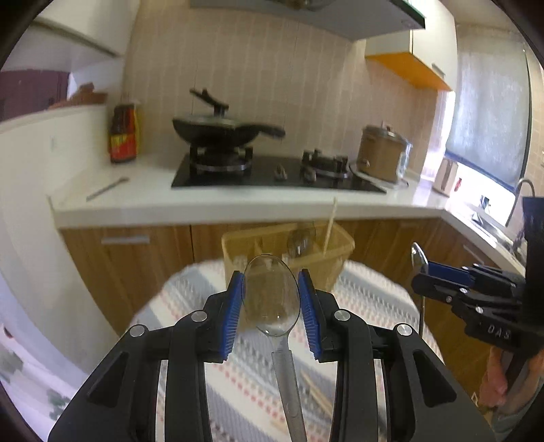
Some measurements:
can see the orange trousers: false
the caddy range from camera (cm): 28
